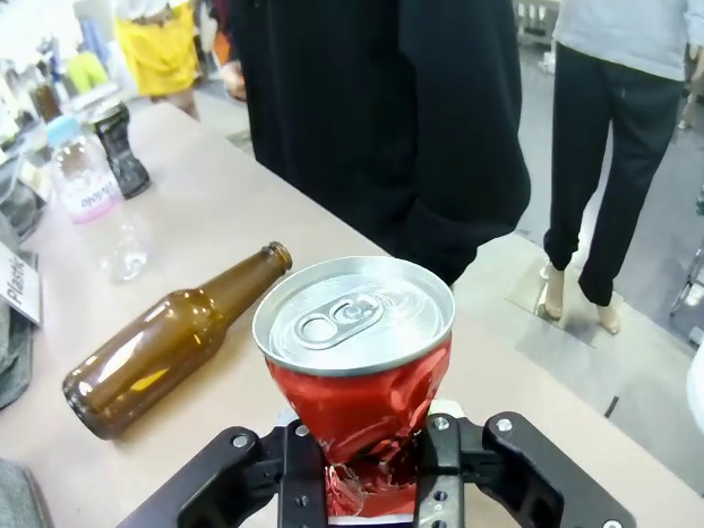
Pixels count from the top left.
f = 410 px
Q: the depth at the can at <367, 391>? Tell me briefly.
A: Maybe 3.7 inches.
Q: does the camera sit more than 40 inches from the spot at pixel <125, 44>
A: Yes
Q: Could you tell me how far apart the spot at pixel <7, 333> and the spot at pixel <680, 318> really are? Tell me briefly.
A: It's about 69.7 inches.
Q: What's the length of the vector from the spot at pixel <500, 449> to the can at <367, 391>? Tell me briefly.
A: Close to 1.7 inches.
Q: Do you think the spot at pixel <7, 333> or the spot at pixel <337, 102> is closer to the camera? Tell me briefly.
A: The nearer one is the spot at pixel <7, 333>.
